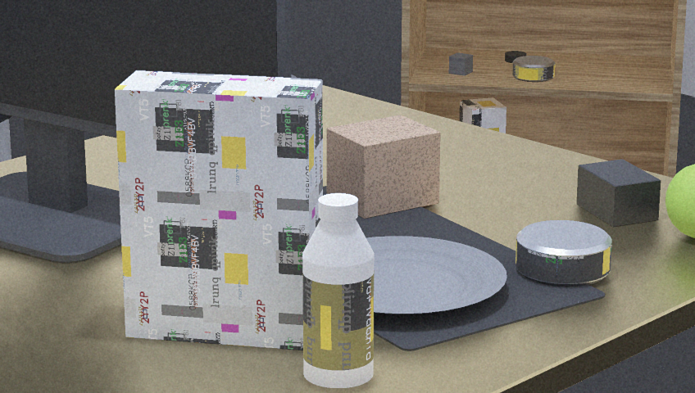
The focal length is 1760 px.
Is point [311, 341] less than 0.78 m from the camera?
no

Please compare the bottle at [338, 297] and the box at [618, 192] and say which is nearer to the camera.
the bottle

Which is the more distant of the can at [563, 253] and point [336, 305]?
the can at [563, 253]

Give the depth of point [301, 194] relative to the camera.
1.38 m

